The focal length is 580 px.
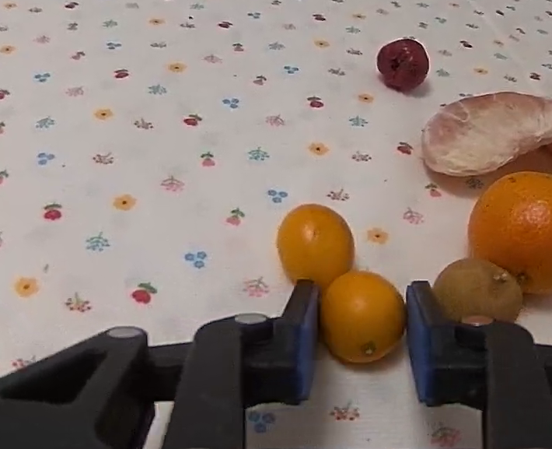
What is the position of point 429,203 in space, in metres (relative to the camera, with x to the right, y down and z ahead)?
(0.057, -0.008, 0.213)

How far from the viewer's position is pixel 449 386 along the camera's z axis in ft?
0.341

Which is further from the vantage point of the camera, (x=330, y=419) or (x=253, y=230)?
(x=253, y=230)

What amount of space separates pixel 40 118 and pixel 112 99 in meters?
0.032

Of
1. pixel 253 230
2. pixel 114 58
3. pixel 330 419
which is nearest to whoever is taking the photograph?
pixel 330 419

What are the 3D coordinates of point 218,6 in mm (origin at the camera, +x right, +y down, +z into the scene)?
(-34, -119, 304)

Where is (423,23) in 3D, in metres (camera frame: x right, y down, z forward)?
(0.086, -0.118, 0.320)

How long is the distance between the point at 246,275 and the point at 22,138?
10.6 centimetres

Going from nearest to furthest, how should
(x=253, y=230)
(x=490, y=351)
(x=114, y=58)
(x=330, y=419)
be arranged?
(x=490, y=351)
(x=330, y=419)
(x=253, y=230)
(x=114, y=58)

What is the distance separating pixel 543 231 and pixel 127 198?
0.450 feet

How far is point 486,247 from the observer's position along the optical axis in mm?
173

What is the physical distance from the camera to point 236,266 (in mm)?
183

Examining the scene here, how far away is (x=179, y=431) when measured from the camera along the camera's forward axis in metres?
0.074

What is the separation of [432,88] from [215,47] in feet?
0.356

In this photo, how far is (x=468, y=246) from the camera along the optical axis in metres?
0.199

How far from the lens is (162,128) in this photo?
225 mm

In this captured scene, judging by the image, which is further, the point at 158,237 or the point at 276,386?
the point at 158,237

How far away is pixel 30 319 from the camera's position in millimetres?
158

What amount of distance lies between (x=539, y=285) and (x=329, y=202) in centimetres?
7.9

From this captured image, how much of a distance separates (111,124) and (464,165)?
0.454ft

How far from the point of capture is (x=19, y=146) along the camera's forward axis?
0.206 m

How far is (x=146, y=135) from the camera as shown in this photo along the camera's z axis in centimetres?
21.9

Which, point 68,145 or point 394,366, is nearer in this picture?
point 394,366
